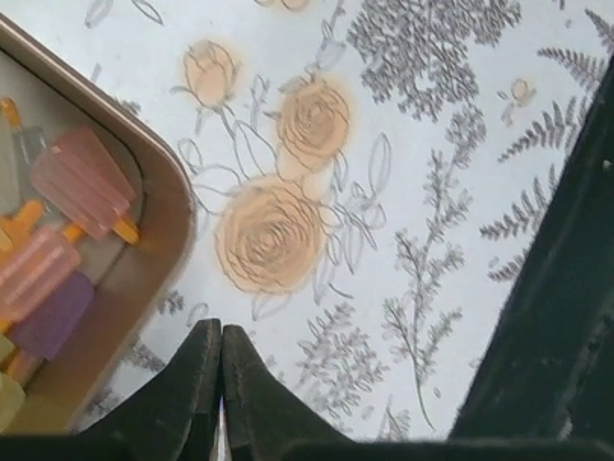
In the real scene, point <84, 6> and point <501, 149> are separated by sixteen centimetres, point to point.
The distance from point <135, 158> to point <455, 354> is fifteen centimetres.
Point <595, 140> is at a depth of twenty-seven centimetres.
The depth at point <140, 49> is seventeen centimetres.
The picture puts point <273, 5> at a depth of nineteen centimetres.
